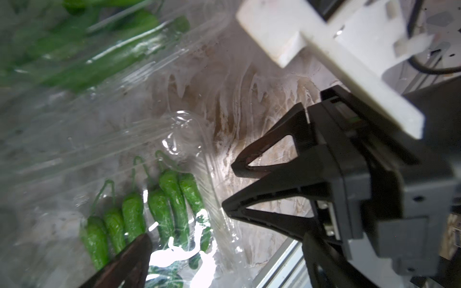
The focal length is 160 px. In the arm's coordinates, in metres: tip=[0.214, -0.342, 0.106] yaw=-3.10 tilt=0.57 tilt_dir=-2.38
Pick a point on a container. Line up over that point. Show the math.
Container: at (50, 189)
Going straight down, the gripper lands at: (196, 195)
Error right in the picture ≈ -0.112 m
Error up in the picture ≈ 0.018 m
Picture right, in the arm's axes = (cos(yaw), sin(yaw)) = (cos(-3.10), sin(-3.10)) = (-0.999, -0.042)
Picture up, in the arm's axes = (-sin(yaw), cos(yaw)) = (0.042, -0.999)
Move = error right × picture right + error up × picture up = -0.112 × (-0.999, -0.042) + 0.018 × (0.042, -0.999) = (0.113, -0.013) m
Target = tip + move = (0.214, -0.342) + (0.113, -0.013) = (0.327, -0.355) m
Length of the move = √(0.113² + (-0.013)²) = 0.114 m
Already lined up (within 0.02 m)? 0.114 ≥ 0.02, so no
